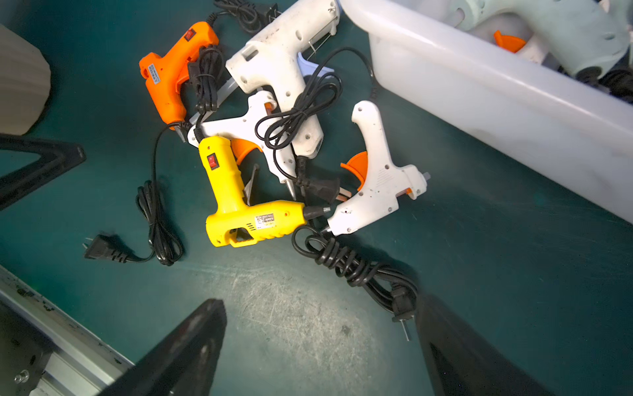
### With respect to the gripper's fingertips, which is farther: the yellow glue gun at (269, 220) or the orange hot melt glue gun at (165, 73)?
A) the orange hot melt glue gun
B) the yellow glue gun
A)

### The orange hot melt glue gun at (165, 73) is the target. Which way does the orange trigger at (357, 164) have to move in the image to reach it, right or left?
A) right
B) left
B)

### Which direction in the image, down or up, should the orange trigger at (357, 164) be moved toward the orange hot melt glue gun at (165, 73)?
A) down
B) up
B)

